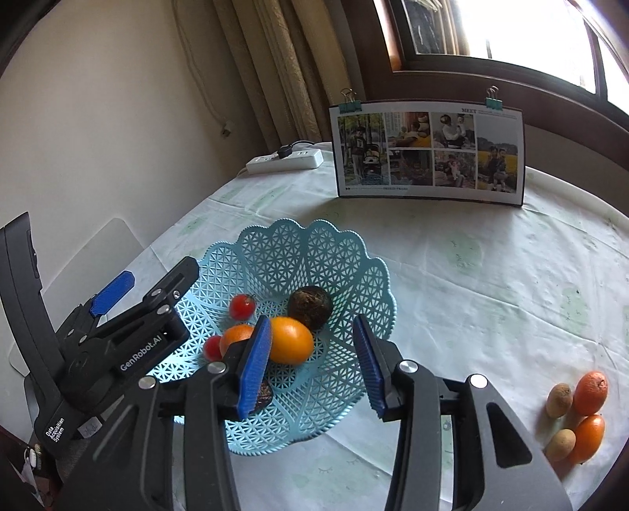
dist the white power strip @ (287,161) to the clipped photo board @ (431,151) (metres)	0.31
depth to the white power strip @ (287,161) (metres)	0.49
farther object (the clipped photo board @ (431,151) | the light blue lattice basket @ (350,252))	clipped photo board
pixel (188,446) distance from lens (metres)	0.04
Euclidean the light blue lattice basket @ (350,252)–pixel (144,239) (metres)	0.75
estimated depth of pixel (368,337) (metres)	0.10
